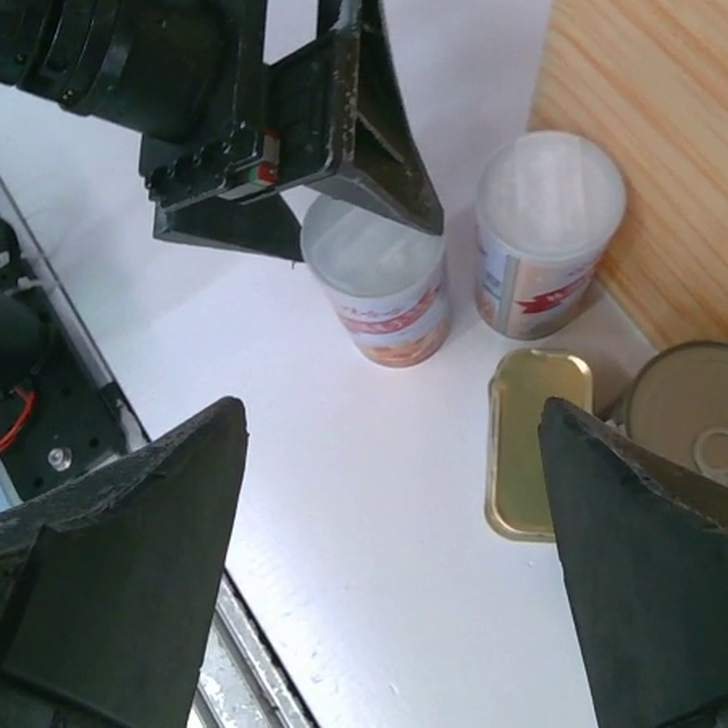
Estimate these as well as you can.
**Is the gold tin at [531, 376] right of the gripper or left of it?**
right

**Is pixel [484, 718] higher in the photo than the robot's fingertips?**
no

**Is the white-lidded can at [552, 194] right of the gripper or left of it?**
right

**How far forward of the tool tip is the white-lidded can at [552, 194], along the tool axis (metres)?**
0.145 m

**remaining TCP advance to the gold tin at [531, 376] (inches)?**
4.4 in

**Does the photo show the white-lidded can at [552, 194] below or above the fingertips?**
above

